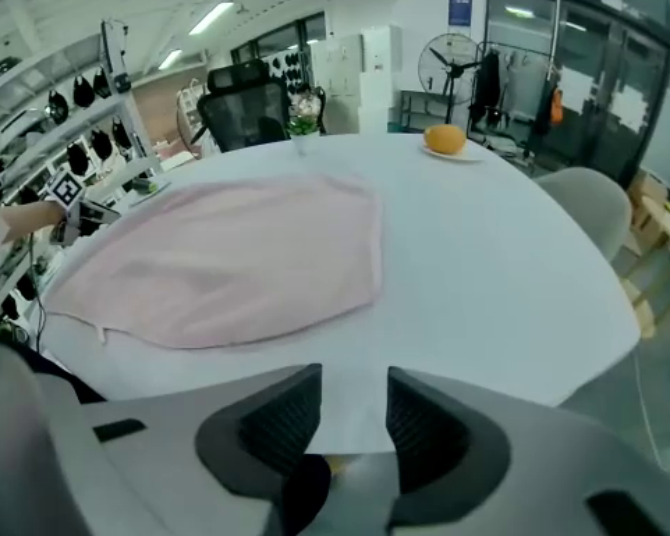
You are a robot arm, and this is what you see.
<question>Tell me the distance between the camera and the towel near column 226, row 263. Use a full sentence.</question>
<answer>From where the picture was taken, the towel near column 226, row 263 is about 232 mm away.</answer>
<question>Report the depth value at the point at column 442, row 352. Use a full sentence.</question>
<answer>The camera is separated from the point at column 442, row 352 by 137 mm.</answer>
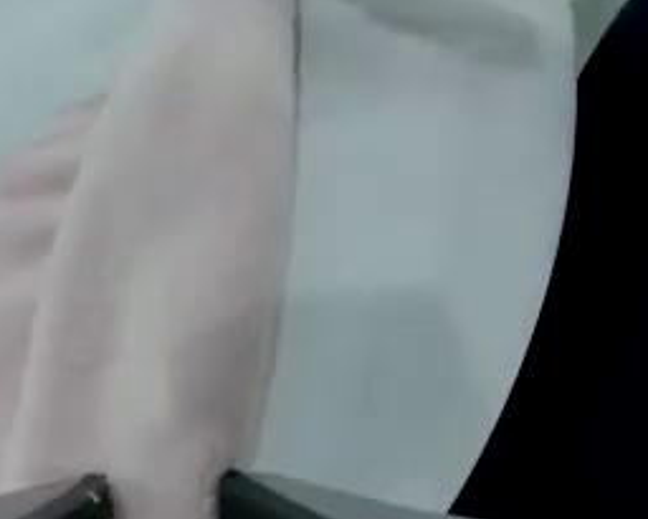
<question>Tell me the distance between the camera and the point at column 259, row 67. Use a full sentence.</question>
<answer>From where the picture was taken, the point at column 259, row 67 is about 177 mm away.</answer>
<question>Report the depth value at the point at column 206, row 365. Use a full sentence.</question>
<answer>The camera is separated from the point at column 206, row 365 by 114 mm.</answer>
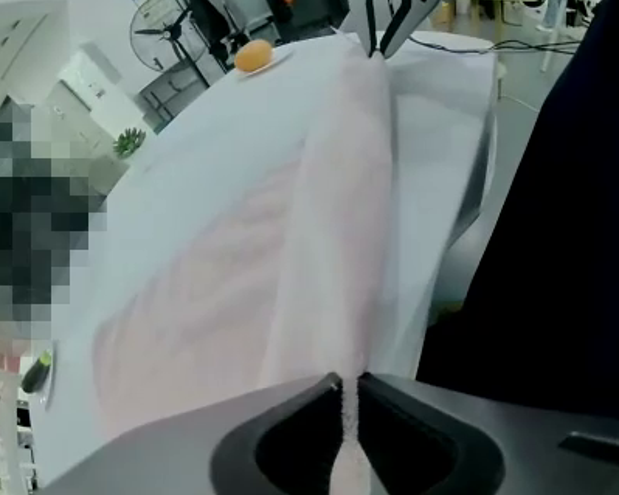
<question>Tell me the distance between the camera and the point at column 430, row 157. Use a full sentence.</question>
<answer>From where the picture was taken, the point at column 430, row 157 is about 175 mm away.</answer>
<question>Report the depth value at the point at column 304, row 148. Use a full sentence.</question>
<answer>The camera is separated from the point at column 304, row 148 by 241 mm.</answer>
